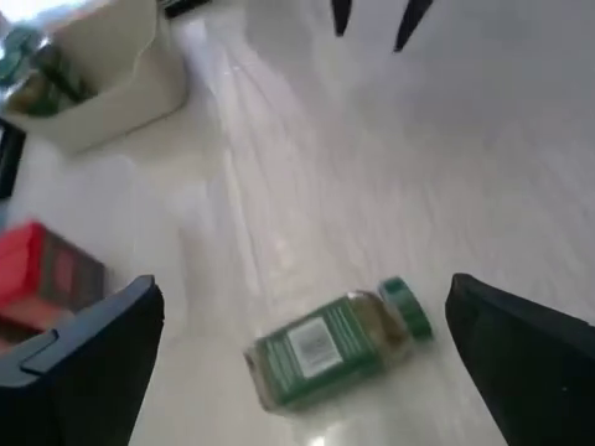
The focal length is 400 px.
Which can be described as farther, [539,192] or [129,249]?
[129,249]

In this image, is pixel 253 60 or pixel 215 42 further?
pixel 215 42

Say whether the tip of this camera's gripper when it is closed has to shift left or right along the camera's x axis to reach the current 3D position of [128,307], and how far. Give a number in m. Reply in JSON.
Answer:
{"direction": "left", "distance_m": 0.037}

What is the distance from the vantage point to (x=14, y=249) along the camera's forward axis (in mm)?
277

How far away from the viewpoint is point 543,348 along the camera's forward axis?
2.99 inches

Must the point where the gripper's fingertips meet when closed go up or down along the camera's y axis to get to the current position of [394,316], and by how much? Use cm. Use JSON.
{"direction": "down", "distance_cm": 3.3}

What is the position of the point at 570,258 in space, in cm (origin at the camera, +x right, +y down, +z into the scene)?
(16.8, 2.2, 25.9)

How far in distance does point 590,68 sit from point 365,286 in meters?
0.241

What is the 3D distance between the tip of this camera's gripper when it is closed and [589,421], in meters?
0.063

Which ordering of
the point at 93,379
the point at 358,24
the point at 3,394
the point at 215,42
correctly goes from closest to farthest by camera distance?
the point at 3,394 < the point at 93,379 < the point at 358,24 < the point at 215,42

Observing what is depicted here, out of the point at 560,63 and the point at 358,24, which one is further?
the point at 358,24

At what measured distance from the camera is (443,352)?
0.252m

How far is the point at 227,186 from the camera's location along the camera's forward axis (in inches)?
14.42

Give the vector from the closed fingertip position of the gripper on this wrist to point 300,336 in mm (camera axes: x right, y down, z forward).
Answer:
(0, 46, 126)

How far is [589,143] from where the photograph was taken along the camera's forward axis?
0.292 metres

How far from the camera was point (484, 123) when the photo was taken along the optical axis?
1.059 ft

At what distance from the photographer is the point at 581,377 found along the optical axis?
69 millimetres

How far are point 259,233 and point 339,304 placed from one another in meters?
0.114

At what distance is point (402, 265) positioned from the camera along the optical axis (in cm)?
28.6

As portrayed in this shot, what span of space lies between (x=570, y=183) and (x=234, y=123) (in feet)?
0.938

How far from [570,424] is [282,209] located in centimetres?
27.5

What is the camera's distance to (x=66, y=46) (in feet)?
1.569

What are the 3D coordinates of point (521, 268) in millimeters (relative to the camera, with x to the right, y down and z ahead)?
(141, 29, 264)

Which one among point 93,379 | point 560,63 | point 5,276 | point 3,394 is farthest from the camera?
point 560,63

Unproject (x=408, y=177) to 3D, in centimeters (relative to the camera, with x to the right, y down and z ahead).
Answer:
(8.5, -3.5, 31.8)

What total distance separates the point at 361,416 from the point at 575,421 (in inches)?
7.72
